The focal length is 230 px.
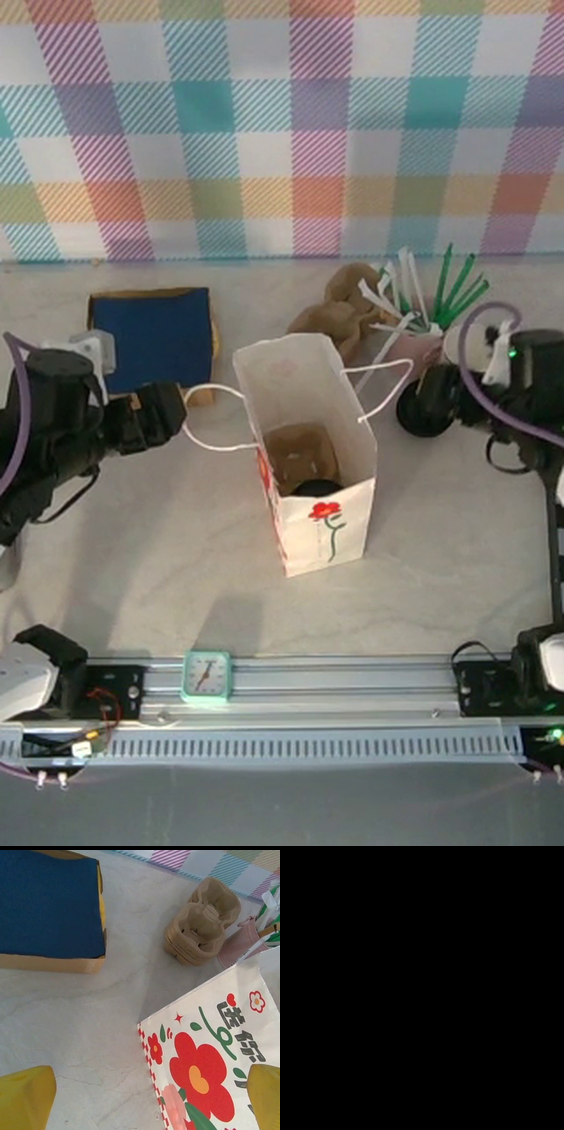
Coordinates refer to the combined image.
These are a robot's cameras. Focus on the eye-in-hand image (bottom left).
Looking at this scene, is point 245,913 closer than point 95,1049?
No

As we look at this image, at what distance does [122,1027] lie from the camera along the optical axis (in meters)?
0.387

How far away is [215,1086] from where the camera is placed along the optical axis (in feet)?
0.774

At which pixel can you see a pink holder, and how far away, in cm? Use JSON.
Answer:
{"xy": [235, 949], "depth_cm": 49.6}

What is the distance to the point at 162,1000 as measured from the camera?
0.437 meters

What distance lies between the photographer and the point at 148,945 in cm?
47.1

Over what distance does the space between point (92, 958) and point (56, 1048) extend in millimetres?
141

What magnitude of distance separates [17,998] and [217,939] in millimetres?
362

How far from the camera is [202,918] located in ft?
1.478

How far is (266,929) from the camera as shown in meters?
0.431

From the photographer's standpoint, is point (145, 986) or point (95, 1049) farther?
point (145, 986)

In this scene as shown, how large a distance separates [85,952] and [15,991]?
11.8cm

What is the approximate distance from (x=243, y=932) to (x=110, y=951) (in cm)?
28.2

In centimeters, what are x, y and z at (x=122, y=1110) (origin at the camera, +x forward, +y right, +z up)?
(34.1, -2.6, -18.0)

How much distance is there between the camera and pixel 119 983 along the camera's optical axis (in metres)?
0.414

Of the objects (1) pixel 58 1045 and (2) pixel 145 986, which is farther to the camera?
(2) pixel 145 986

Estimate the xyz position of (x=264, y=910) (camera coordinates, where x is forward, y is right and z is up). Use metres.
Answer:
(0.416, 0.232, 0.148)

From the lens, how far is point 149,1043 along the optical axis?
0.363m
